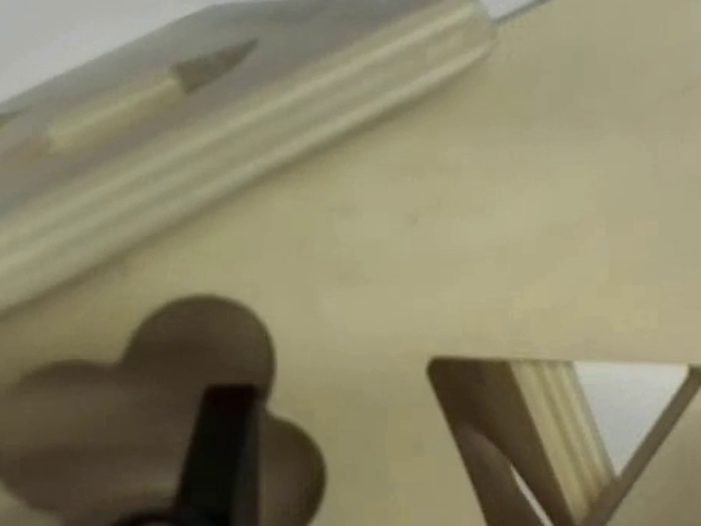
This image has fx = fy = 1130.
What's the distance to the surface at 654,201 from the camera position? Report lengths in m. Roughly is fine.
0.17m
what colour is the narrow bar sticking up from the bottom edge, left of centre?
The narrow bar is black.
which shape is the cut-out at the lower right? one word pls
Triangle
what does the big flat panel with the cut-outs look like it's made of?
Light wood, probably plywood
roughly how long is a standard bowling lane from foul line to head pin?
About 18 metres (60 feet)
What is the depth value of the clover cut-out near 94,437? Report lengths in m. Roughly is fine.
0.16m
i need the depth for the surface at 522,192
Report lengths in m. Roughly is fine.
0.17m
